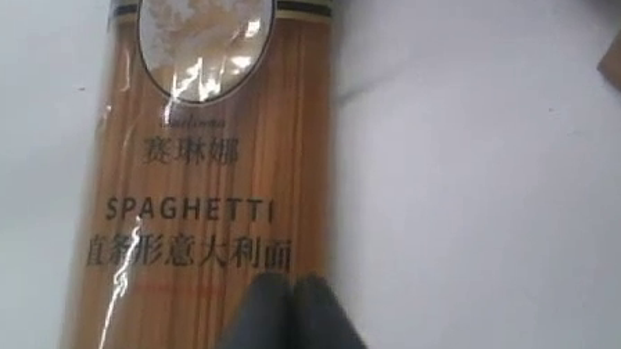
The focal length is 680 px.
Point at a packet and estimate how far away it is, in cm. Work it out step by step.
Position in the image: (212, 190)
Edge pixels: (95, 160), (329, 186)
Span in pixels = sqrt((329 - 95)^2 + (186 - 160)^2) = 235 px
Physical span ≈ 8.4 cm
Distance = focal length * physical span / span in pixels = 680 * 8.4 / 235 = 24.3 cm
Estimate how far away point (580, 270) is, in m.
0.227
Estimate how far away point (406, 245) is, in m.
0.239
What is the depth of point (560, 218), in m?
0.233
